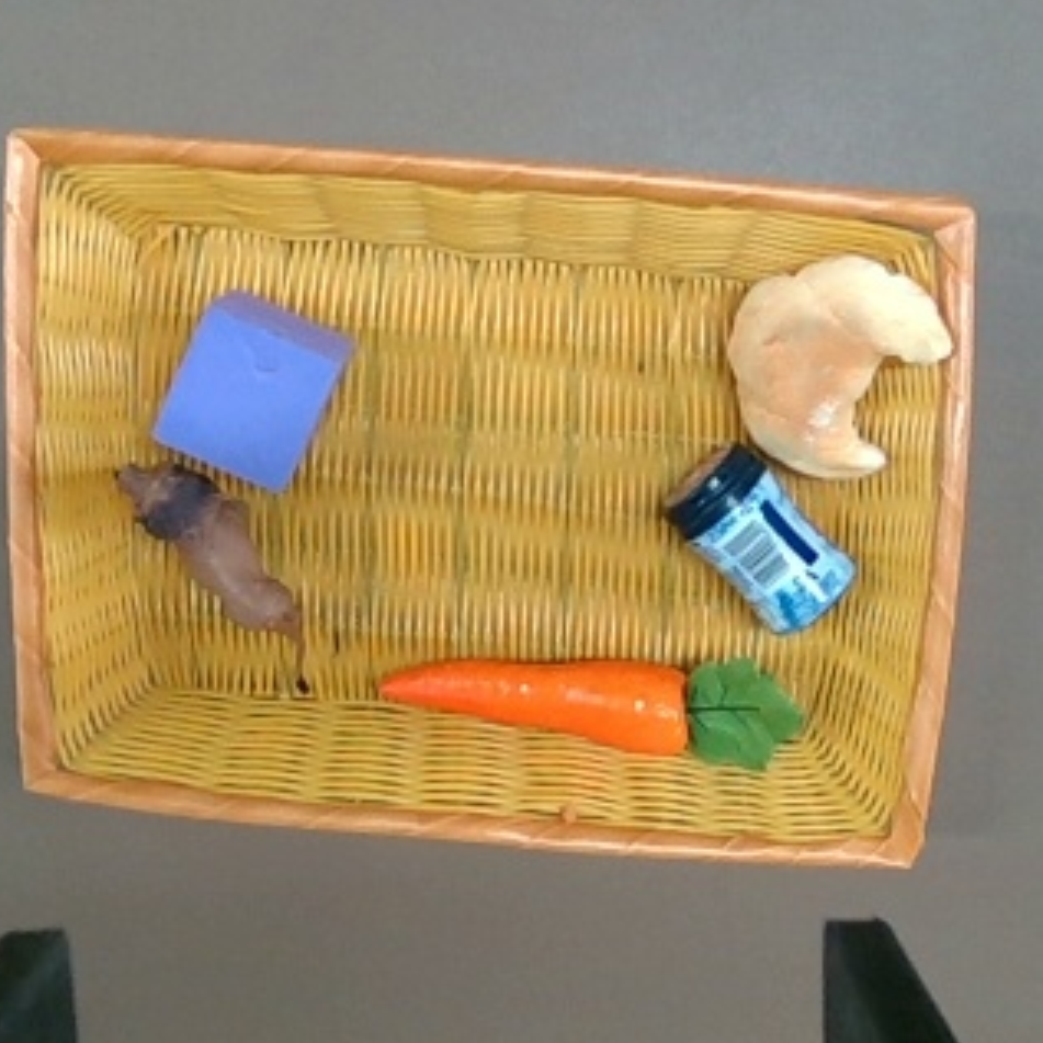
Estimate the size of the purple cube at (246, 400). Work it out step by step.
True size ≈ 7.2 cm
Opposite edges: (217, 468), (286, 312)
Size in pixels = √((286 - 217)² + (468 - 312)²) = 171 px
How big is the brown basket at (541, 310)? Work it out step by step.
True size ≈ 39.1 cm
Opposite edges: (12, 467), (960, 537)
Size in pixels = √((960 - 12)² + (537 - 467)²) = 951 px
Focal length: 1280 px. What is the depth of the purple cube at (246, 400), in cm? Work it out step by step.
Distance from the camera = focal length × true size / size in pixels = 1280 × 7.2 / 171 = 53.9 cm
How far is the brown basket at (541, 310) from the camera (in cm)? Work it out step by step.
Distance from the camera = focal length × true size / size in pixels = 1280 × 39.1 / 951 = 52.6 cm
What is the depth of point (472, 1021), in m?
0.622
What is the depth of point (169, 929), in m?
0.620
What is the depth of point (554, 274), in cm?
56.8
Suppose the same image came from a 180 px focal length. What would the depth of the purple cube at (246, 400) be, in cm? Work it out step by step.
Distance from the camera = focal length × true size / size in pixels = 180 × 7.2 / 171 = 7.6 cm
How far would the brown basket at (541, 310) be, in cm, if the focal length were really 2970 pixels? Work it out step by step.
Distance from the camera = focal length × true size / size in pixels = 2970 × 39.1 / 951 = 122.1 cm
